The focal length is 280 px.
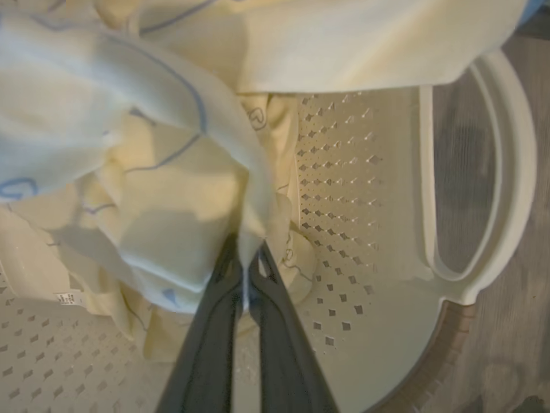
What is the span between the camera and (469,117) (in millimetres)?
317

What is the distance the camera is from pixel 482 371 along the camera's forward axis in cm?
40.7

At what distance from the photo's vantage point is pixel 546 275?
1.303 feet

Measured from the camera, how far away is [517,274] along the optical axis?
381 millimetres

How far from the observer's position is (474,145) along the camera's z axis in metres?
0.323

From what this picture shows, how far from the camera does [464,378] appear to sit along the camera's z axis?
1.307ft

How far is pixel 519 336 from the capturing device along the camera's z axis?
16.44 inches

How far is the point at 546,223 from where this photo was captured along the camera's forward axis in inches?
14.93
